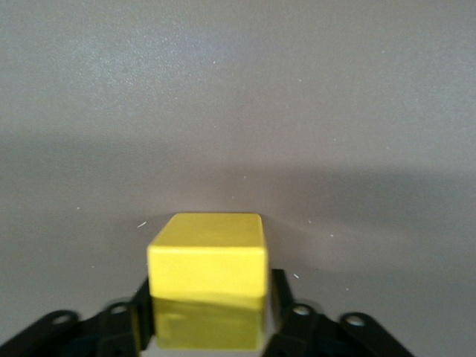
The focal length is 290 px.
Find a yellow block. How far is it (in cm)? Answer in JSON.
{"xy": [207, 258], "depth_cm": 12.1}
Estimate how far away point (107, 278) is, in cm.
17.7
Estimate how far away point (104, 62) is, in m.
0.152
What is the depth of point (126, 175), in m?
0.164
